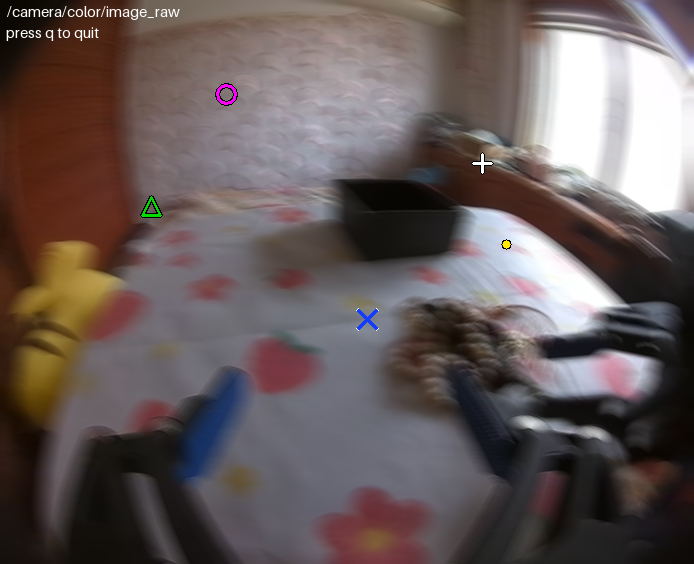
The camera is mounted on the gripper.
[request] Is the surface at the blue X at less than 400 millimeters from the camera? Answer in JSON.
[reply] {"estimate": true}
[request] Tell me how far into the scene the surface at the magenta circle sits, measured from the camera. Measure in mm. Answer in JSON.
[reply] {"estimate_mm": 1358}
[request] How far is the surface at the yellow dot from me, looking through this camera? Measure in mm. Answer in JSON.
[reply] {"estimate_mm": 358}
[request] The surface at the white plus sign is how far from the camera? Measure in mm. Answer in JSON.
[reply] {"estimate_mm": 1456}
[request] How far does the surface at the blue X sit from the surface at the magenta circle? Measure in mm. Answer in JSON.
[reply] {"estimate_mm": 2048}
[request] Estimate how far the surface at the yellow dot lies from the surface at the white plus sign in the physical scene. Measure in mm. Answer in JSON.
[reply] {"estimate_mm": 1509}
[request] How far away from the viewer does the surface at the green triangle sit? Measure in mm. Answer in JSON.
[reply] {"estimate_mm": 1640}
